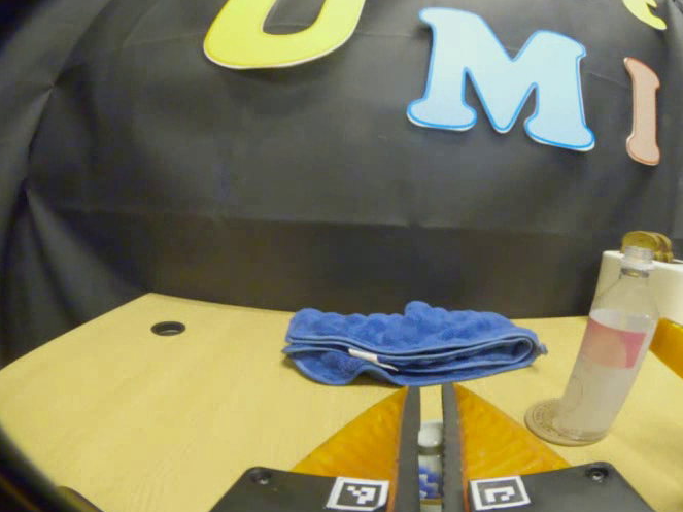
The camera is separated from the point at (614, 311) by 17.8 centimeters.
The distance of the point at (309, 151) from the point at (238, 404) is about 43.5 centimeters.
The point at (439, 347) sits 37.9 centimeters from the camera.
